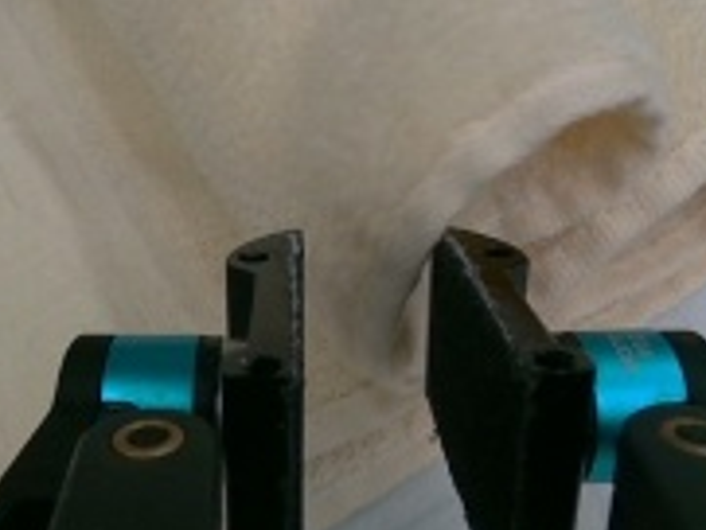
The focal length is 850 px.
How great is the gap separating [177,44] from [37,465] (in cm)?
10.3

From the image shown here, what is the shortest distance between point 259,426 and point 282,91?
6.9 centimetres

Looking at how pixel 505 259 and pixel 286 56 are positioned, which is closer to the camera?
pixel 505 259

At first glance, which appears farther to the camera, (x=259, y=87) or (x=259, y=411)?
(x=259, y=87)

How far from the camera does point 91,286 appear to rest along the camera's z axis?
0.520 feet

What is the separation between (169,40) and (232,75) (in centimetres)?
2.2

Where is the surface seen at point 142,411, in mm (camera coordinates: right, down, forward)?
(-20, 14, 78)

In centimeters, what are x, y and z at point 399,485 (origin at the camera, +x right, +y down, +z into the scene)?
(0.7, 3.6, 13.9)

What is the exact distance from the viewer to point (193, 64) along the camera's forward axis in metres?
0.152

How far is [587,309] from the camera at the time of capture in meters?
0.143

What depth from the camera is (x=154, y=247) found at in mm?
163

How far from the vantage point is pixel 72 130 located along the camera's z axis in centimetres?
17.9

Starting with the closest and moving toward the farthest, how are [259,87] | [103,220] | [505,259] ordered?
[505,259] < [259,87] < [103,220]

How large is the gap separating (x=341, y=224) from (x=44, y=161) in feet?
0.289

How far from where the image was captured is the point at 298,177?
0.411 feet

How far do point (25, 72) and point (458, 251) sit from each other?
134 mm

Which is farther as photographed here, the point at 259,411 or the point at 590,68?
the point at 590,68

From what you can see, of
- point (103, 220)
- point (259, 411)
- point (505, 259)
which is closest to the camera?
point (259, 411)

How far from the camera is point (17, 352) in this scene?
0.495ft

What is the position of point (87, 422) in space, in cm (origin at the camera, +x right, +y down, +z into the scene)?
(-2.5, 1.5, 7.6)

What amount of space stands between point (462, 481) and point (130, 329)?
0.081 meters

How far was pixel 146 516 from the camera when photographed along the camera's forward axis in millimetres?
59

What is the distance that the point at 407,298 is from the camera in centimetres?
11.4
